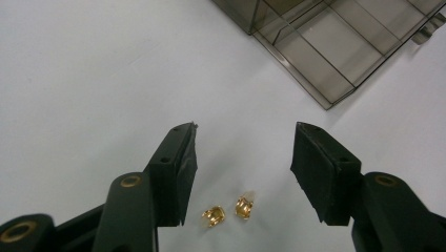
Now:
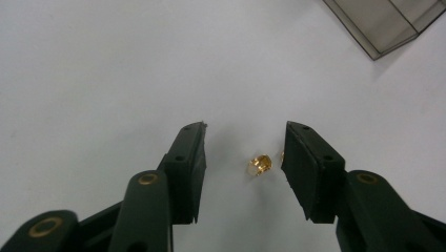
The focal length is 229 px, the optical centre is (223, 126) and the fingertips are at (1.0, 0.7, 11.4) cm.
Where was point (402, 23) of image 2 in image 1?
[343, 81]
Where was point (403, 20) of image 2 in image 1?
[343, 79]
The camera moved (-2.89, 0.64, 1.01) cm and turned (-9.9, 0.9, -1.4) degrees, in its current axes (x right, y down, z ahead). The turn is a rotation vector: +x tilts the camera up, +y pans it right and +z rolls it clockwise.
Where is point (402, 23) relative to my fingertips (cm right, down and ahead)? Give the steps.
Same point in image 1: (343, 81)
Lens distortion: small
With the camera's turn undone = (343, 81) rotated by (9.9, -0.9, 1.4) degrees = (346, 42)
Disparity in x = 346 − 402 = -56 px
Pixels from centre = 346 − 223 = 123 px
Depth = (focal length × move right − pixels from centre × move ahead) / disparity = (229 × (-2.89) − 123 × 1.01) / (-56) = (-661.81 − 124.23) / (-56) = -786.04 / (-56) = 14.0 cm
Right of the camera ≈ 11.1 cm
Down from the camera ≈ -6.4 cm
Offset = (right, down, depth) − fingertips = (11.1, -6.4, 14.0) − (1.0, 0.7, 11.4) = (10.1, -7.1, 2.6) cm
Is that point where the fingertips would close? no
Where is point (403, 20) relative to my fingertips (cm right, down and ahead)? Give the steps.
Same point in image 1: (343, 79)
Lens distortion: small
With the camera's turn undone = (343, 79) rotated by (9.9, -0.9, 1.4) degrees = (346, 40)
Disparity in x = 346 − 403 = -57 px
Pixels from centre = 346 − 223 = 123 px
Depth = (focal length × move right − pixels from centre × move ahead) / disparity = (229 × (-2.89) − 123 × 1.01) / (-57) = (-661.81 − 124.23) / (-57) = -786.04 / (-57) = 13.8 cm
Right of the camera ≈ 11.0 cm
Down from the camera ≈ -6.5 cm
Offset = (right, down, depth) − fingertips = (11.0, -6.5, 13.8) − (1.0, 0.7, 11.4) = (10.0, -7.2, 2.4) cm
Is that point where the fingertips would close? no
